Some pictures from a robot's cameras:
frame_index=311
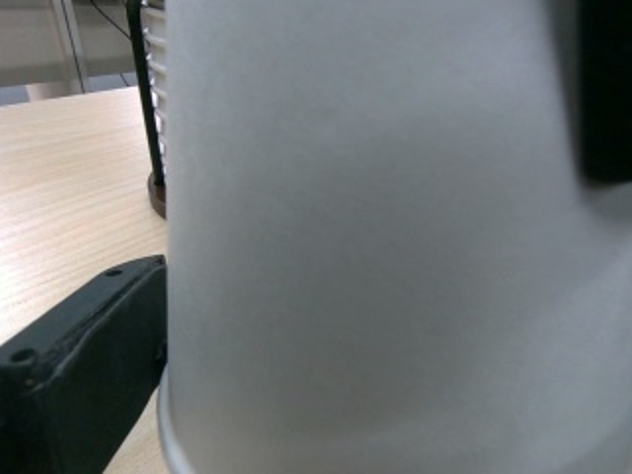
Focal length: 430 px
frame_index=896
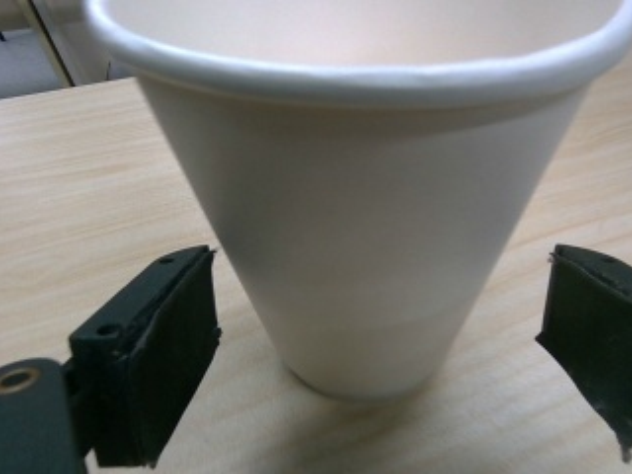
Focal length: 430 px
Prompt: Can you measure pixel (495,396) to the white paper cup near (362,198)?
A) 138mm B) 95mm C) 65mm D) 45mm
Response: B)

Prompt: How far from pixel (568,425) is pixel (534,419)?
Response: 9mm

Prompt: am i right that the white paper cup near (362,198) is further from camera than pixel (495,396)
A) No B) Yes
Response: A)

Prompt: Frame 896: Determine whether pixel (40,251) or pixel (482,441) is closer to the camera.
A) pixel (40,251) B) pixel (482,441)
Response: B)

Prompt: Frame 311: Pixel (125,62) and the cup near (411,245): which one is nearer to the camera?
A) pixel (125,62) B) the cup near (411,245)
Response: B)

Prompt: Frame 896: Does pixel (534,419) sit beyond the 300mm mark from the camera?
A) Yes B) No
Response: B)

